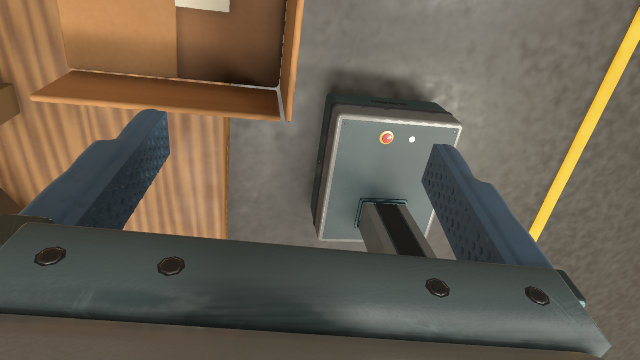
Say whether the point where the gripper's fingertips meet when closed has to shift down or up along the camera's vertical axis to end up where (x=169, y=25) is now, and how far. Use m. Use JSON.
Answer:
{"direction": "up", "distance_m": 0.144}

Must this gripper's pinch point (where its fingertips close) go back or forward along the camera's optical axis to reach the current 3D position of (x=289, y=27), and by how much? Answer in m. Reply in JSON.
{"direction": "forward", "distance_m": 0.187}

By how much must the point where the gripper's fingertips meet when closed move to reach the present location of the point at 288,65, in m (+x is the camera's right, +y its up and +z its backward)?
(-0.021, 0.089, -0.176)

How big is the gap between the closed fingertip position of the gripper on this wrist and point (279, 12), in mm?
290

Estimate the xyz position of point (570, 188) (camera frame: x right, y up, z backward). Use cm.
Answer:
(120.1, -4.1, -182.0)

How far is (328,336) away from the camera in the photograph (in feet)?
0.205

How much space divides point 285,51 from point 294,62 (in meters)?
0.068

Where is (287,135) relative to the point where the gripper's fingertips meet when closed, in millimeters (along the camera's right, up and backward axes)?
(-119, 160, -1319)

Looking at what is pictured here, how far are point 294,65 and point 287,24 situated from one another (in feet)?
0.253

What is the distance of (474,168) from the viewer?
1.684 m

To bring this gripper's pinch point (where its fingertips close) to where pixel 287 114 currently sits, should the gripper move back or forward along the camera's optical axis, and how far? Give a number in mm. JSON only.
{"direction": "forward", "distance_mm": 179}

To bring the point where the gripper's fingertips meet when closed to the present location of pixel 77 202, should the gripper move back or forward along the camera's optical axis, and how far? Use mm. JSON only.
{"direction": "back", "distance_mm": 64}

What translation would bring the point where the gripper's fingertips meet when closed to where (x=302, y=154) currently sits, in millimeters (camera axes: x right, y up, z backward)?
(-63, 89, -1369)

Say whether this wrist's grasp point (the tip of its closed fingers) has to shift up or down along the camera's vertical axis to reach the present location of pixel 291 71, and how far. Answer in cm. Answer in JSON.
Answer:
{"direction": "up", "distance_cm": 7.9}

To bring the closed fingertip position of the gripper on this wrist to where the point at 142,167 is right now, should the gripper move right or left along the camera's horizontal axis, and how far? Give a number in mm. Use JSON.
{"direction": "left", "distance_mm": 54}

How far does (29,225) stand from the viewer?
7.2 centimetres

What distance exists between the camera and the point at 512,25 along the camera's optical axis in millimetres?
1392

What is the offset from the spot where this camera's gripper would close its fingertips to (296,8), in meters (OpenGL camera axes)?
(-0.011, 0.123, -0.138)

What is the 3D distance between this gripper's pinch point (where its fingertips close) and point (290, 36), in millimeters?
207

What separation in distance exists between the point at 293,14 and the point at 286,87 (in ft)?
0.203
